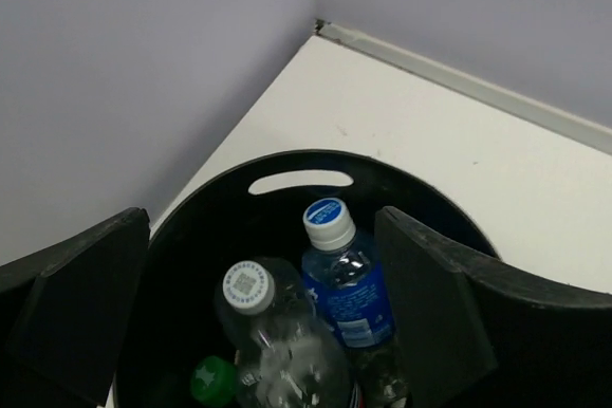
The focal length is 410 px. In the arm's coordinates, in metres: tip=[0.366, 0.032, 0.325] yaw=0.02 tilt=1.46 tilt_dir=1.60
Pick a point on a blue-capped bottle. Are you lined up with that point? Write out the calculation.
Blue-capped bottle: pixel (342, 275)
Where the gripper would land, going straight down: (287, 312)
Error right in the picture: about 0.037 m
Error up in the picture: about 0.021 m
Picture right, in the arm's axes = (cos(yaw), sin(yaw)) = (cos(0.02), sin(0.02)) = (1.000, 0.020)
Picture up, in the arm's axes = (-sin(yaw), cos(yaw)) = (-0.020, 1.000)
Move = error right * picture right + error up * picture up = 0.037 * (1.000, 0.020) + 0.021 * (-0.020, 1.000) = (0.037, 0.022) m
New position = tip + move = (0.366, 0.032) + (0.037, 0.022) = (0.403, 0.054) m
Length of the move = sqrt(0.037^2 + 0.022^2) = 0.043 m
Lined up (within 0.02 m)? 0.043 >= 0.02, so no
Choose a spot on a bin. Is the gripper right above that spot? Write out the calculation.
Bin: pixel (225, 224)
Where the gripper would land, going straight down: (287, 312)
Error right in the picture: about -0.037 m
Error up in the picture: about 0.049 m
Picture right, in the arm's axes = (cos(yaw), sin(yaw)) = (cos(0.02), sin(0.02)) = (1.000, 0.020)
Picture up, in the arm's axes = (-sin(yaw), cos(yaw)) = (-0.020, 1.000)
Move = error right * picture right + error up * picture up = -0.037 * (1.000, 0.020) + 0.049 * (-0.020, 1.000) = (-0.038, 0.048) m
New position = tip + move = (0.366, 0.032) + (-0.038, 0.048) = (0.328, 0.080) m
Length of the move = sqrt((-0.038)^2 + 0.048^2) = 0.061 m
Lined up (within 0.02 m)? 0.061 >= 0.02, so no
